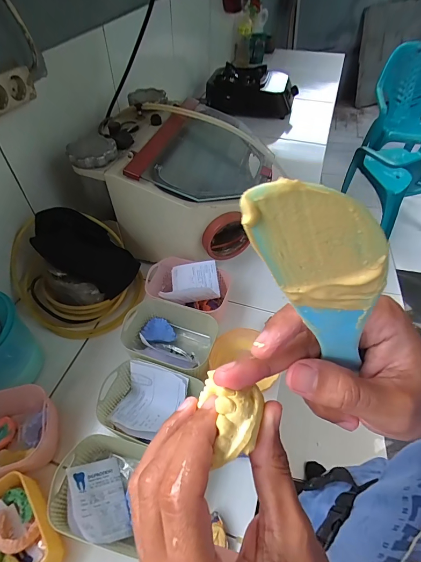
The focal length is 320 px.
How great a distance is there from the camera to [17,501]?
468mm

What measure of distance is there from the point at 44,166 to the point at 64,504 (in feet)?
2.15

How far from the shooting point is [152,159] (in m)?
0.65

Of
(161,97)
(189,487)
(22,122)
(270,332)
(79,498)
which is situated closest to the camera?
(189,487)

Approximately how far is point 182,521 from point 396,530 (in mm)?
238

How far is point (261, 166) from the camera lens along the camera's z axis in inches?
29.89

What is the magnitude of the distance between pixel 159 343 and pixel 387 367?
0.52 metres

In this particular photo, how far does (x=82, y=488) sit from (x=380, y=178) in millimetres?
2025

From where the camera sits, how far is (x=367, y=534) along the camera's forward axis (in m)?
0.28

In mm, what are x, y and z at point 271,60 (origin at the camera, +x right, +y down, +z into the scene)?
(347, -1255, 1813)

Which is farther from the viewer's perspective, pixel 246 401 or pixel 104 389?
pixel 104 389

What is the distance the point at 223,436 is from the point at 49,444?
482 mm

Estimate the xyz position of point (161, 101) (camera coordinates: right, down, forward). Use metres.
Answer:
(-0.124, -0.452, 0.802)

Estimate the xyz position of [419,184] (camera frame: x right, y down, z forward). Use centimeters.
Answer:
(118.7, -54.8, 181.2)

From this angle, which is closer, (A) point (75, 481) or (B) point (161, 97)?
(A) point (75, 481)

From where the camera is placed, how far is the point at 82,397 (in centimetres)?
63.8

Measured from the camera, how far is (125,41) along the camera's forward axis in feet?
2.39

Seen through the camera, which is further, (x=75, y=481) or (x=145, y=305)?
(x=145, y=305)

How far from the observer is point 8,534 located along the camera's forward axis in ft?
1.46

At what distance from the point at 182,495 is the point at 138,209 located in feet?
2.00

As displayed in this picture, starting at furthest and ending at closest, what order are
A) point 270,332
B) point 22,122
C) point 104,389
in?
point 22,122, point 104,389, point 270,332

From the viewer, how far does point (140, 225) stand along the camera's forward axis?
2.298 feet

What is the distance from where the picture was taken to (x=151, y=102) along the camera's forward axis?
78.1cm
